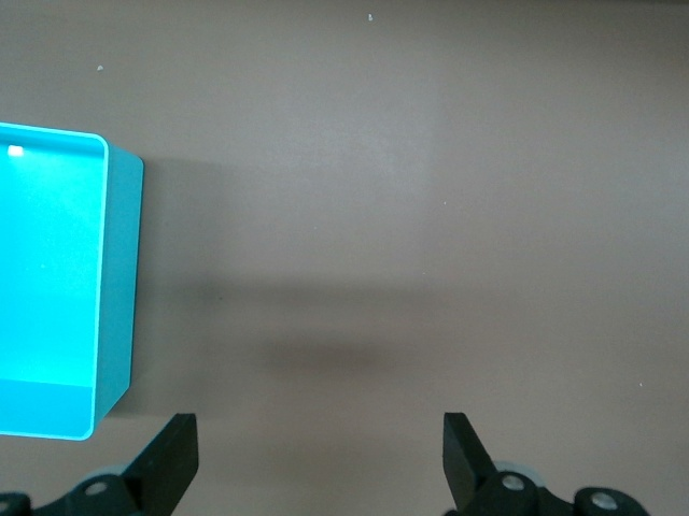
As far as I can tell, point (x=301, y=324) is 53.0 cm from the camera.
From the viewpoint of this photo, point (x=150, y=168) is 49.1 cm away.
The depth of point (x=489, y=176) is 50.9 cm.
In camera coordinates, point (x=600, y=66) has a depth of 49.3 cm.
The scene depth at point (x=18, y=497) is 10.0 cm.
Seen from the camera, point (x=394, y=162) lies at a depth of 50.2 cm.
